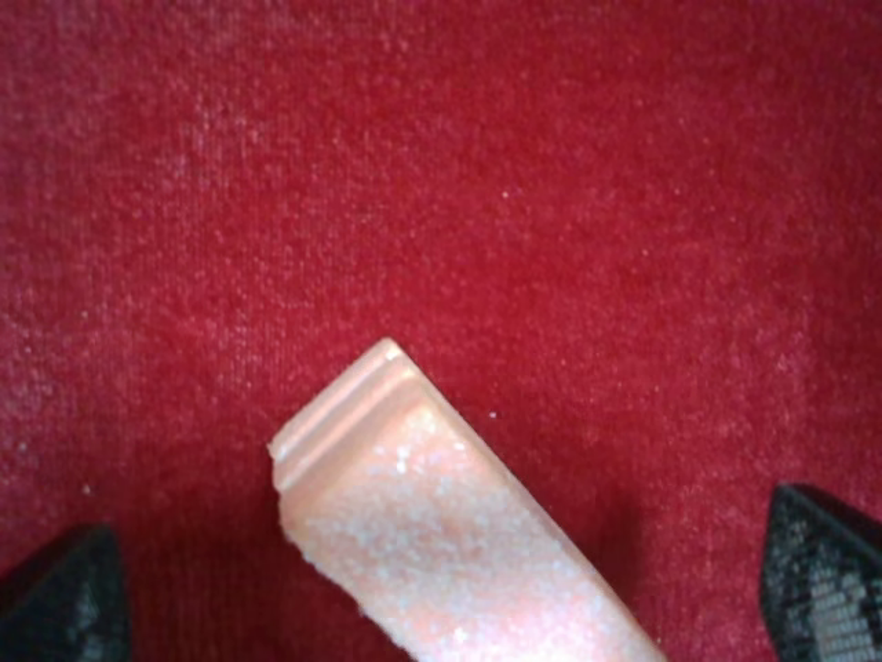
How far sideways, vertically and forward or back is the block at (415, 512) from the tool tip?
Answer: left: 0.8 centimetres / up: 0.9 centimetres / back: 0.4 centimetres
